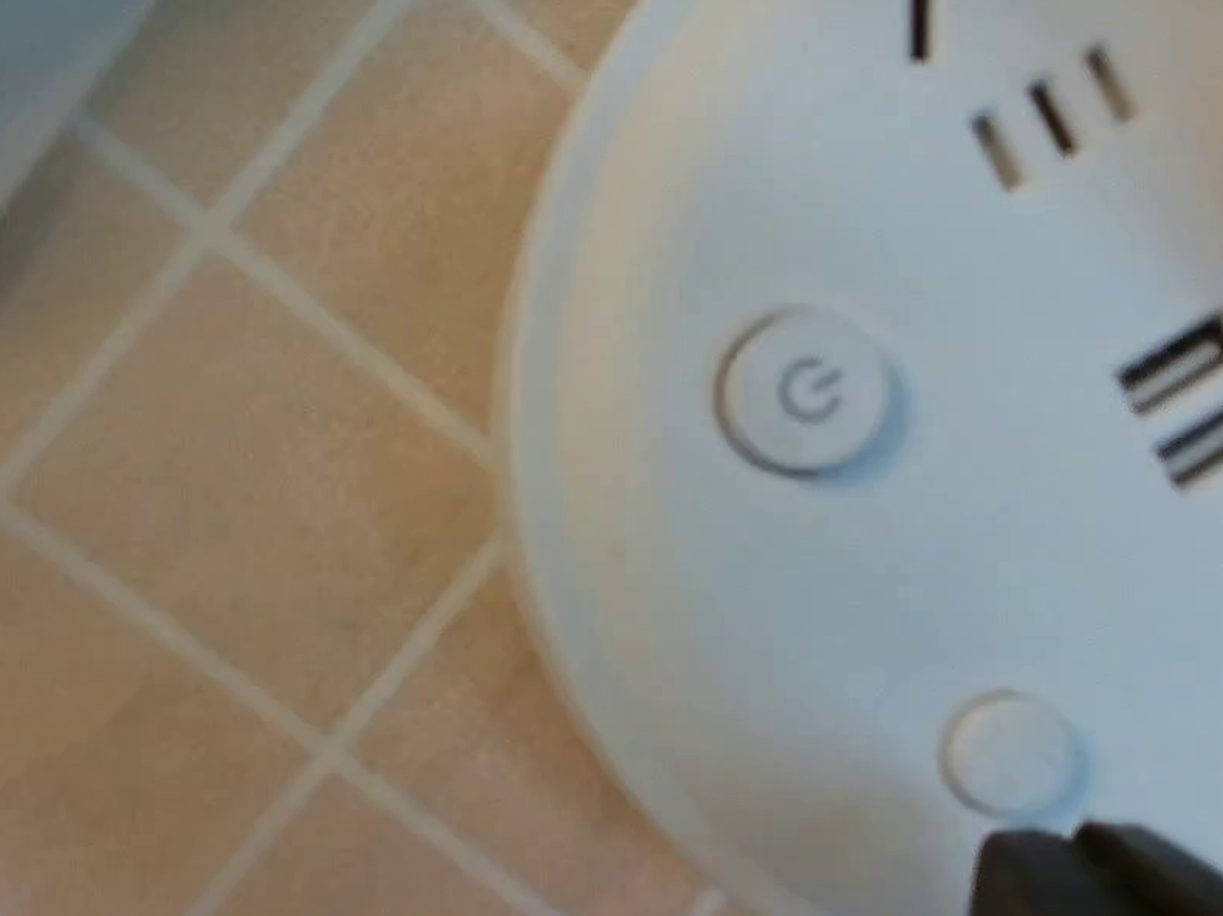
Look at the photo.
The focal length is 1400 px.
Q: Estimate the distance between the camera and the power-symbol button at (808, 393). [inches]
A: around 5.1 inches
Q: Depth of the plain round button at (1011, 751) from the viewer in inches?
A: around 5.3 inches
Q: I need the width of the power-symbol button at (808, 393). [inches]
A: around 0.6 inches
